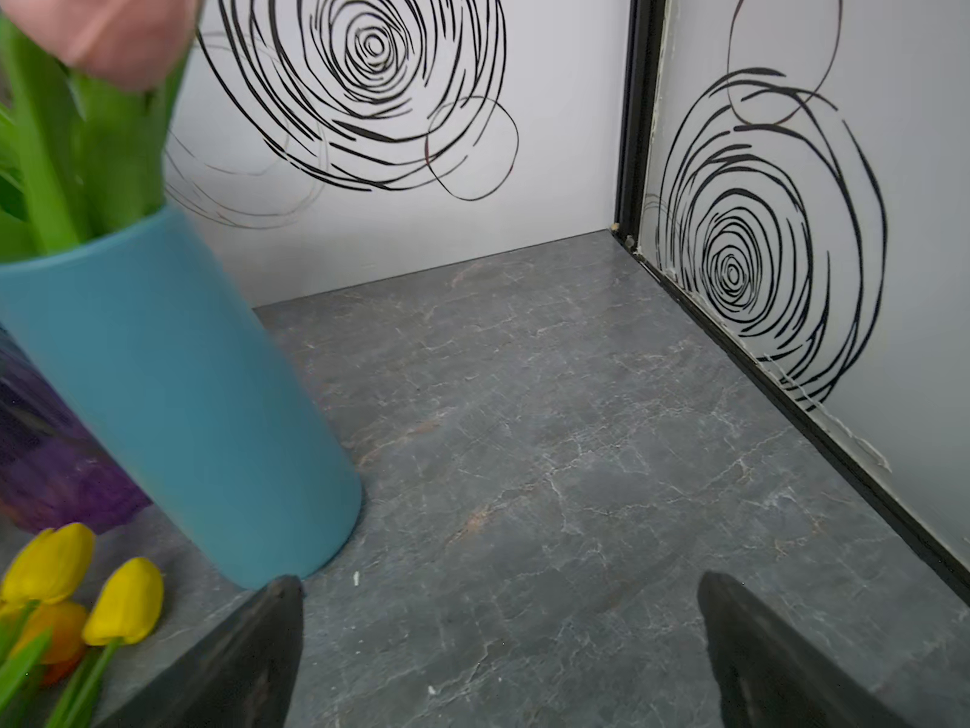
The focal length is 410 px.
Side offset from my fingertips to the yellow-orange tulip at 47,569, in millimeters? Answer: About 285 millimeters left.
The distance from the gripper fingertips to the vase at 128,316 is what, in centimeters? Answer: The vase at 128,316 is 17.2 centimeters away.
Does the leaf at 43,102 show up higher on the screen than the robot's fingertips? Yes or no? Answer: Yes.
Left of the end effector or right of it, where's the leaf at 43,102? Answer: Left!
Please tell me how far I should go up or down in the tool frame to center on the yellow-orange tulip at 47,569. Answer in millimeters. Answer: The gripper should go 134 millimeters down.
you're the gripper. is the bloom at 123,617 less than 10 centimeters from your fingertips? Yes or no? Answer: No
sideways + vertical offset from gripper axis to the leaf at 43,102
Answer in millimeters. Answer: The in-plane displacement from the gripper axis to the leaf at 43,102 amounts to 139 millimeters left and 99 millimeters up.
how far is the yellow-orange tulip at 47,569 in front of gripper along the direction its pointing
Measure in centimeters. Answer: 10.8 centimeters along the approach axis.
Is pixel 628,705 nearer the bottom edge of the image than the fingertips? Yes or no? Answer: Yes.
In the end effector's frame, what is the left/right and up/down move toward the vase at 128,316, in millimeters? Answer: It's 146 millimeters left and 32 millimeters up in the gripper's frame.
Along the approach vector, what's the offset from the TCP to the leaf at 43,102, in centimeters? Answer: Estimated 7.8 centimeters.
